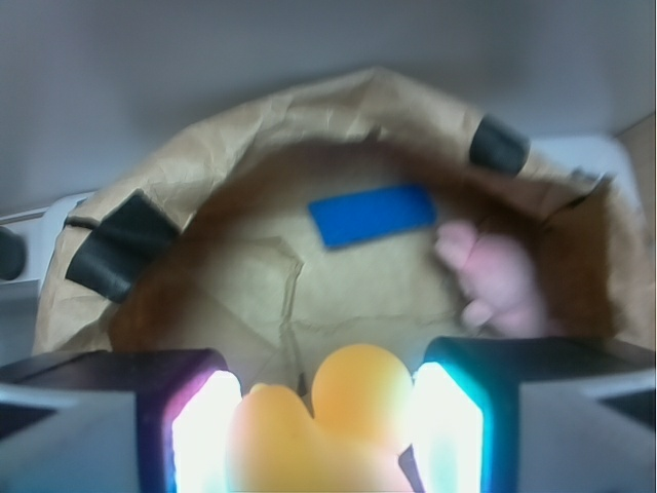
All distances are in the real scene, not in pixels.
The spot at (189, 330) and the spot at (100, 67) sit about 6 inches from each other.
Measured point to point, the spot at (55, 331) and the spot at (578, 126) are 11 inches apart.
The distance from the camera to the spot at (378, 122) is 6 inches.
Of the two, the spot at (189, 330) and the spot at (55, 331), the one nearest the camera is the spot at (55, 331).
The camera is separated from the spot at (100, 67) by 5 inches.
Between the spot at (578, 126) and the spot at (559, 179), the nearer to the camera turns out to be the spot at (559, 179).
